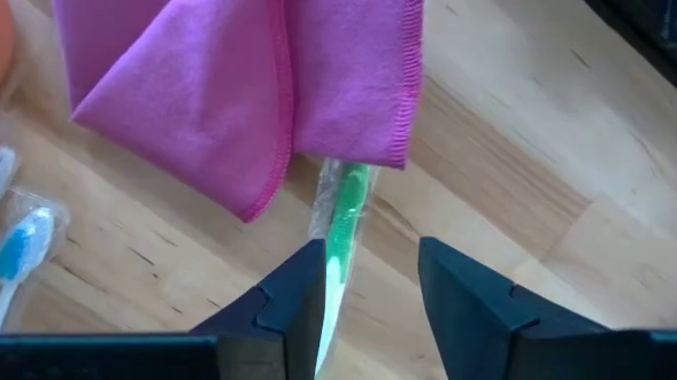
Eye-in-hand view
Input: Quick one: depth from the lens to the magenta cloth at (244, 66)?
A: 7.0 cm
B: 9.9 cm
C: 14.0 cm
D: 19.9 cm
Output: C: 14.0 cm
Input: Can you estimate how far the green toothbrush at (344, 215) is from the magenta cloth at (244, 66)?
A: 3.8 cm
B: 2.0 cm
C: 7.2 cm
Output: C: 7.2 cm
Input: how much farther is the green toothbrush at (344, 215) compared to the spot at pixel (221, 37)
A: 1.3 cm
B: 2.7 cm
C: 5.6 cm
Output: B: 2.7 cm
